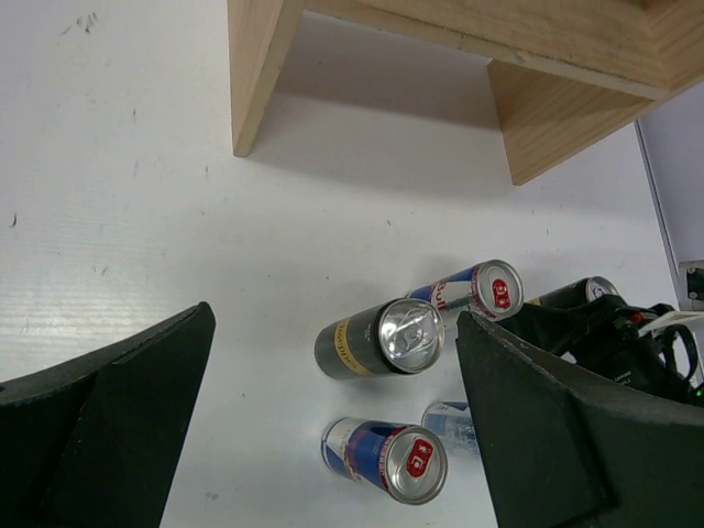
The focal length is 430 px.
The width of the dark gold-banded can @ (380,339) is 5.3 centimetres.
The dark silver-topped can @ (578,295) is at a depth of 41.0 centimetres.
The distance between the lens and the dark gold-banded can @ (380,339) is 30.2 centimetres.
